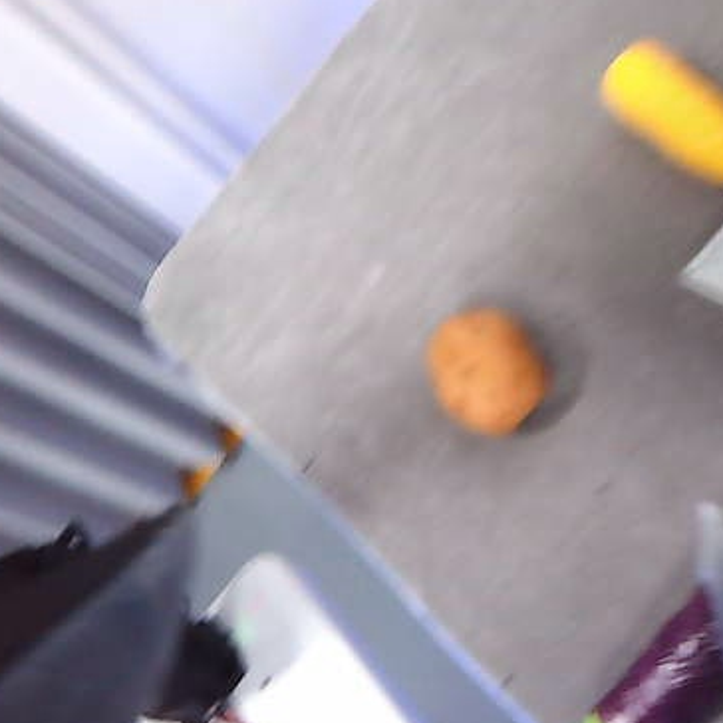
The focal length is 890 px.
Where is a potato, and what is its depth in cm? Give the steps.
Pixel: (489, 370)
Edges: (440, 323), (533, 416)
Apparent size = √((533 − 440)² + (416 − 323)²) = 132 px
Actual size ≈ 8.0 cm
Depth = focal length × actual size / apparent size = 890 × 8.0 / 132 = 53.9 cm
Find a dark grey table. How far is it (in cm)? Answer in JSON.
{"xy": [412, 177], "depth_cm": 70.5}
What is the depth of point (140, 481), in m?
1.610
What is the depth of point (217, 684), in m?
0.534
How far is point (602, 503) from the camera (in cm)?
49.1
